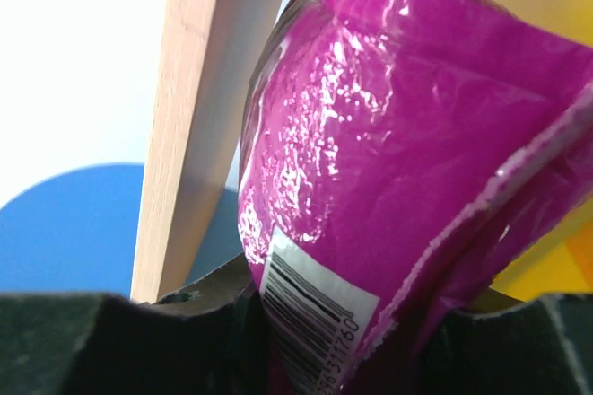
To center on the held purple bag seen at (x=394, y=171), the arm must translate right.
